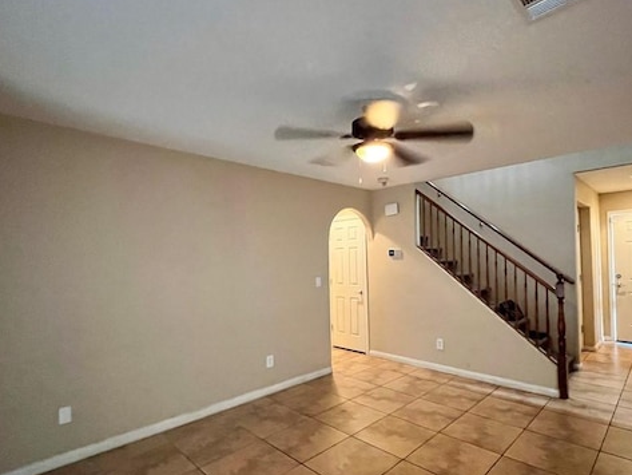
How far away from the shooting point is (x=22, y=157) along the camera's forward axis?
2648mm

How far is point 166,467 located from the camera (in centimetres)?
249

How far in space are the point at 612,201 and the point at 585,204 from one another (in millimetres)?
1065

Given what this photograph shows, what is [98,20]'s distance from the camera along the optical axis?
161 cm

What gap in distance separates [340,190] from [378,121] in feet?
7.70

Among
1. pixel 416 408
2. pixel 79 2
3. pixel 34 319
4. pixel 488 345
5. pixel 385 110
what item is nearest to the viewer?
pixel 79 2

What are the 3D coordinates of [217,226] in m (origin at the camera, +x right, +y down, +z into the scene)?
(-0.95, -0.09, 3.52)

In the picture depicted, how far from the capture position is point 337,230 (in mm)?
5748

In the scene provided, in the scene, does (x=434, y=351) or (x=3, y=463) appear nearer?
(x=3, y=463)

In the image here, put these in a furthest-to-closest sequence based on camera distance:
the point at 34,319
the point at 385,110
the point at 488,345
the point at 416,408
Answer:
the point at 488,345 → the point at 416,408 → the point at 34,319 → the point at 385,110

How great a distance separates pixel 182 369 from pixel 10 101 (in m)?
2.31

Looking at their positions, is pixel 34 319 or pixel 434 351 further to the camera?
pixel 434 351

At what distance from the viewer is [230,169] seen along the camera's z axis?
3.64 m

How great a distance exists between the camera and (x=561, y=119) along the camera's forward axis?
2434mm

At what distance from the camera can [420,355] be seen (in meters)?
4.38

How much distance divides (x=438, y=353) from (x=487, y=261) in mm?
1406

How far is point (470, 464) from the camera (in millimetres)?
2190

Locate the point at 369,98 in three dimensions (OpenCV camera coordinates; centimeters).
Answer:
(35, -87, 217)

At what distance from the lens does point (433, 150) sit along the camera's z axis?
3150 millimetres

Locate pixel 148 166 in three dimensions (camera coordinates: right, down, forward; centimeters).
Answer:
(-142, -60, 318)

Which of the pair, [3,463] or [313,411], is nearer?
[3,463]

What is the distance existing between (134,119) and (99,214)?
2.68ft

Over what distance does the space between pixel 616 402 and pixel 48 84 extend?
5.15 m
